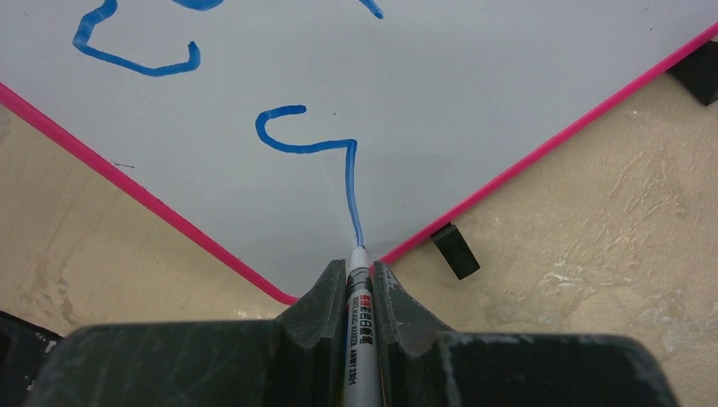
viewer distance to pixel (358,185) (cm): 16.4
line length pixel (324,131) to pixel (320,270) (cm): 7.3
pixel (509,315) z distance from camera (cm): 19.9
pixel (226,97) vs pixel (585,175) nearer: pixel (226,97)
d(pixel (358,185), pixel (585,175)) (cm): 12.7
depth to pixel (665,50) (cm): 16.7
measured depth of pixel (320,270) (cm): 18.5
distance from camera to pixel (324,131) (cm): 14.7
